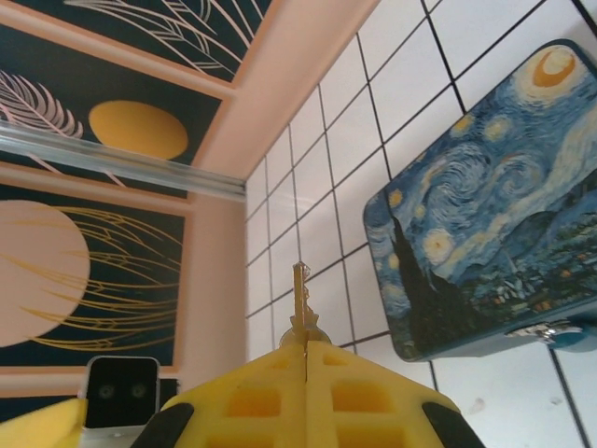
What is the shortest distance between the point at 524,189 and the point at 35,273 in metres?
0.71

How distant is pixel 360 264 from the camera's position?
0.42 metres

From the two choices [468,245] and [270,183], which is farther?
[270,183]

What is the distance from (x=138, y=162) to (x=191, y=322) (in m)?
0.35

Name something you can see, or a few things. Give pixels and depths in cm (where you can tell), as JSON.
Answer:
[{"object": "dark-blue painted box", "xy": [490, 232], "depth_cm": 20.3}, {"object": "padlock", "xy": [558, 332], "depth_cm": 19.6}, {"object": "key", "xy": [300, 297]}]

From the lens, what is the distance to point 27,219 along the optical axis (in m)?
0.65

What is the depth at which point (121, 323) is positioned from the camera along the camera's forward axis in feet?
2.14

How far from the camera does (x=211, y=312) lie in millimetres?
735

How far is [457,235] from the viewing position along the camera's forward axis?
0.727 ft

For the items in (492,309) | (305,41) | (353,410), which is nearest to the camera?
(353,410)

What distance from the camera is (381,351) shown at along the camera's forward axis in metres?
0.37

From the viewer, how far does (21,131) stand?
26.73 inches

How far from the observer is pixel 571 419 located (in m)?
0.22

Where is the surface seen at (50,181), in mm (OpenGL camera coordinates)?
(-470, 88, -693)

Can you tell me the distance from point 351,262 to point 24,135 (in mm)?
661

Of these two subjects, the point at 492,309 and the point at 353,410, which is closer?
the point at 353,410

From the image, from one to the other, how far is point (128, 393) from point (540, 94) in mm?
289

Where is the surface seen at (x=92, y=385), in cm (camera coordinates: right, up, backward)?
(-12.1, -9.3, -21.6)
